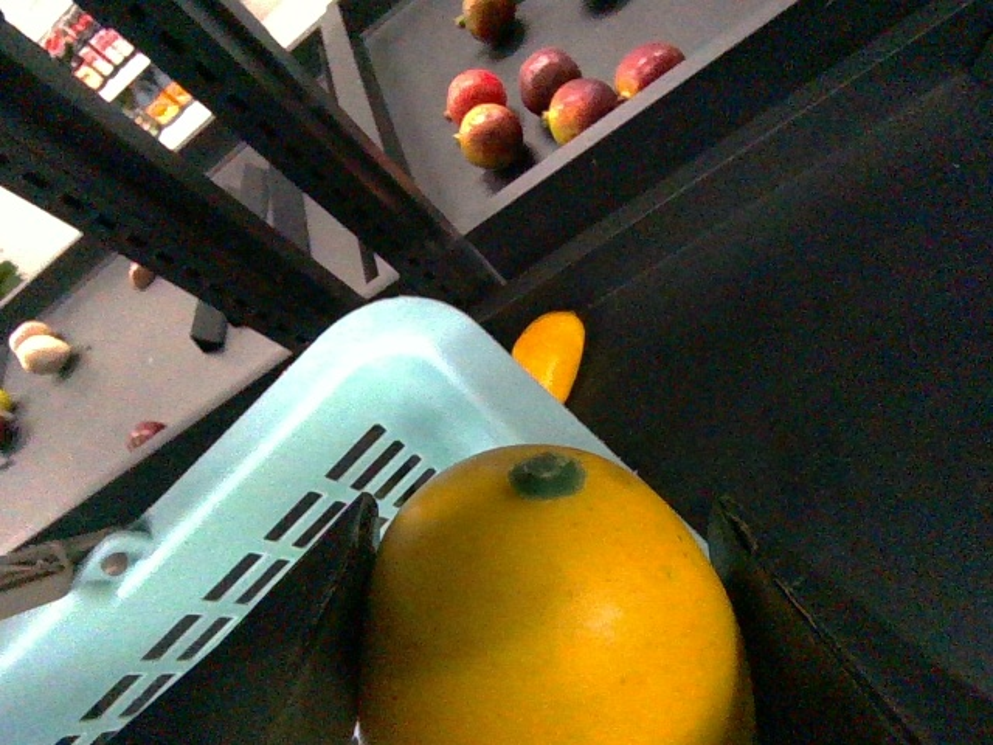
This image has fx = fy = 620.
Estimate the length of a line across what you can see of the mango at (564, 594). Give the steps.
Actual size ≈ 4.6 cm
Edges: (371, 594), (725, 594)
Size in the image = 725 − 371 = 354 px
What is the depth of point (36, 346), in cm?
121.2
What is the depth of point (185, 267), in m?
0.519
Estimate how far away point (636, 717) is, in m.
0.066
